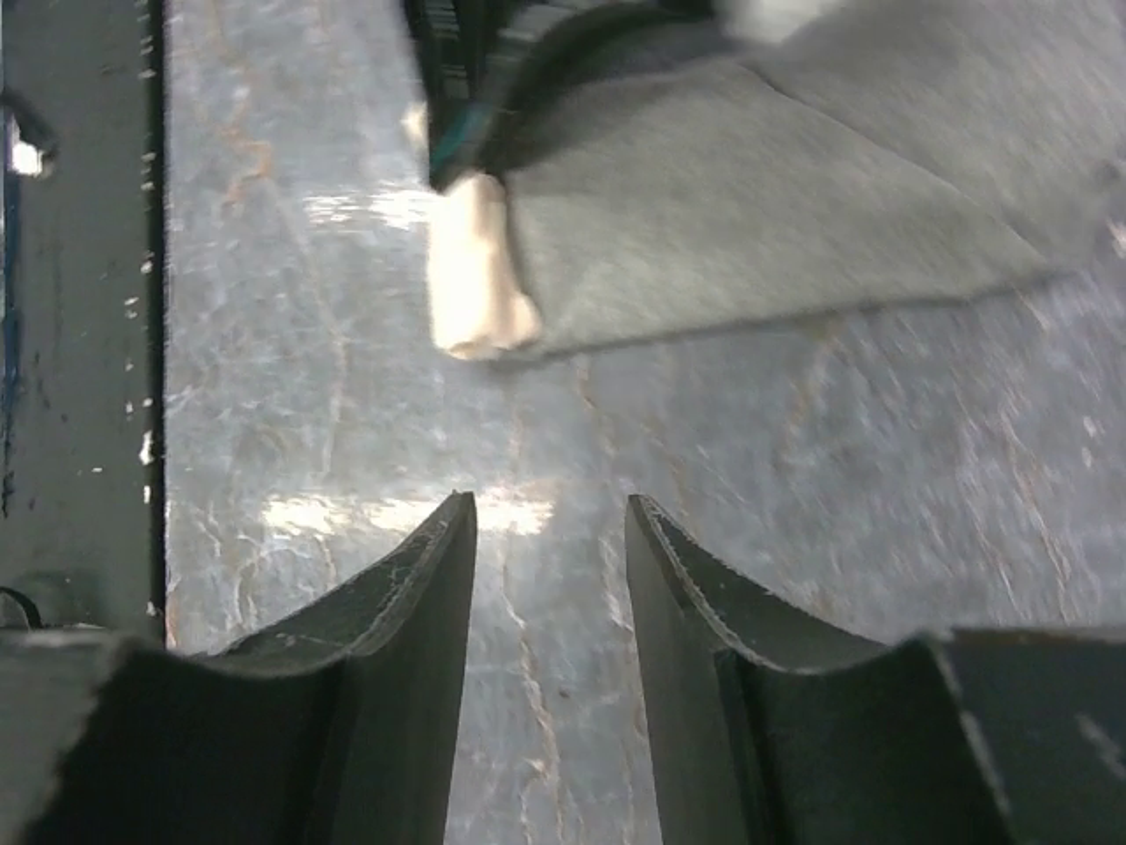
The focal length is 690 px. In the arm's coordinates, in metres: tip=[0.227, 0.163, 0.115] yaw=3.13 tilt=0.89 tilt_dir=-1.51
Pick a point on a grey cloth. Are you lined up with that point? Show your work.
Grey cloth: pixel (921, 150)
Spot straight below the gripper: (579, 486)
Offset right in the picture: about 0.122 m
Offset up in the picture: about 0.117 m
Picture right, in the arm's axes = (cos(yaw), sin(yaw)) = (cos(3.13), sin(3.13)) = (-1.000, 0.012)
Picture up, in the arm's axes = (-sin(yaw), cos(yaw)) = (-0.012, -1.000)
Move = offset right * picture right + offset up * picture up = 0.122 * (-1.000, 0.012) + 0.117 * (-0.012, -1.000) = (-0.123, -0.116) m
New position = tip + move = (0.227, 0.163) + (-0.123, -0.116) = (0.104, 0.047) m
Length of the move = sqrt((-0.123)^2 + (-0.116)^2) = 0.169 m
Lined up (within 0.02 m)? 0.169 >= 0.02, so no
